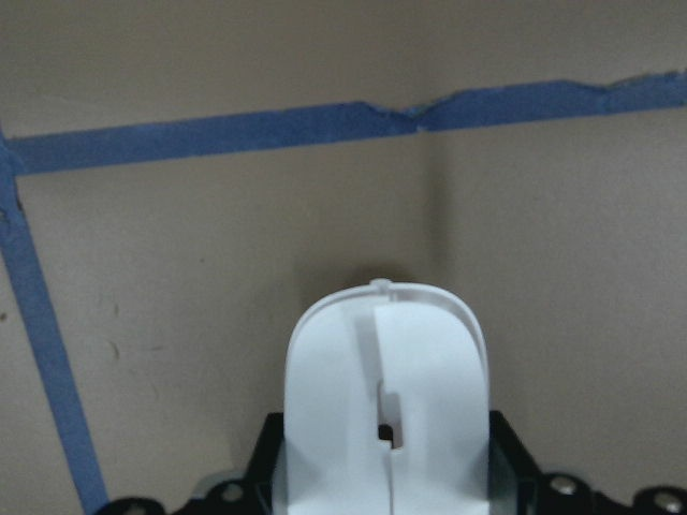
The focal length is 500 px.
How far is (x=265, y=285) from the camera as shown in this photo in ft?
0.488

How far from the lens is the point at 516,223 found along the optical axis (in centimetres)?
14.4

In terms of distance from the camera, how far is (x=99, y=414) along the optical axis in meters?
0.161

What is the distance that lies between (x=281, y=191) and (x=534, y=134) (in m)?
0.071

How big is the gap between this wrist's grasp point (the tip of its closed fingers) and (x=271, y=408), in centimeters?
3.7

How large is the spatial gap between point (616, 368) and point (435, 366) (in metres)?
0.067

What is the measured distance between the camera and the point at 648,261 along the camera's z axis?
14.8cm

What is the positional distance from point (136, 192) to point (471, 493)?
0.411 ft

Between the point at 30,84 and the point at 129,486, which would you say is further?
the point at 129,486

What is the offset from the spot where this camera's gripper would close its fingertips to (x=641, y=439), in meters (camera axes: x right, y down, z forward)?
(0.087, 0.003, 0.006)

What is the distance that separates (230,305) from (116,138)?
0.184ft

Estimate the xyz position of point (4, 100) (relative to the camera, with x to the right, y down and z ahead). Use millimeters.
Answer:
(-91, -42, 132)

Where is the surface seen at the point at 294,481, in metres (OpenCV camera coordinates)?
(-0.014, 0.062, 0.138)

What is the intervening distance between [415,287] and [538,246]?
4.0cm

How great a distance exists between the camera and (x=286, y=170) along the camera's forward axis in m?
0.139

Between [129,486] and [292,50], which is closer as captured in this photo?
[292,50]

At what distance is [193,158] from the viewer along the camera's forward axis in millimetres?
137

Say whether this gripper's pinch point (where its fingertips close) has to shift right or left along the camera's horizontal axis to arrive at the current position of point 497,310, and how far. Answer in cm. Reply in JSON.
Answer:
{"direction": "right", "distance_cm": 3.4}

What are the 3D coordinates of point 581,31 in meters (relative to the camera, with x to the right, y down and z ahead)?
(0.061, -0.059, 0.130)

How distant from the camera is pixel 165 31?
0.128 metres

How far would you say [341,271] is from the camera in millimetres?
148

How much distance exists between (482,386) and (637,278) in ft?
0.197

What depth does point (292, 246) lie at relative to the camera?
145mm

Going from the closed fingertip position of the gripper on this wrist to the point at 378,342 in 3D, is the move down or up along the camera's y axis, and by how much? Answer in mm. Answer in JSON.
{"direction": "up", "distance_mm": 35}
